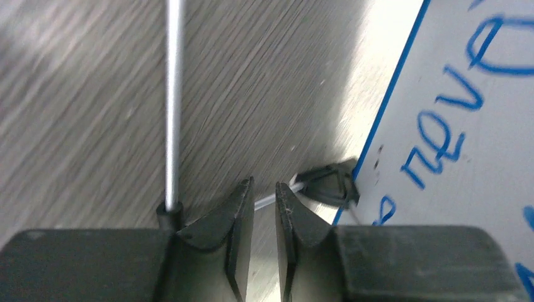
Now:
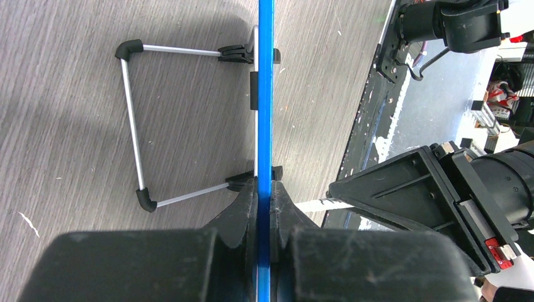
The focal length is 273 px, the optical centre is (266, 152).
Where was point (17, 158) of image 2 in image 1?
out of view
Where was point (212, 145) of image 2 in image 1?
hidden
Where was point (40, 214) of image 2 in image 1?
out of view
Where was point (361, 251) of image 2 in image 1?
on the gripper
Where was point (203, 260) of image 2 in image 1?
on the gripper
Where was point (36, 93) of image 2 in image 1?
out of view
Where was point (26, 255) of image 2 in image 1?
out of view
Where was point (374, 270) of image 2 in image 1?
on the gripper
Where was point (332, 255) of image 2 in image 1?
on the gripper
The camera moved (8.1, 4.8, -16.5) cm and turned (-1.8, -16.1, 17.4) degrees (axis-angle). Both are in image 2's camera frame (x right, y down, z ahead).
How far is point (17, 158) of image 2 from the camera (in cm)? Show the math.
Match in image 1: out of view, so can't triangulate
Depth ≈ 20.7 cm
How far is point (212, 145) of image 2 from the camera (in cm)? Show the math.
Match in image 1: hidden, so can't triangulate
Depth ≈ 30.6 cm
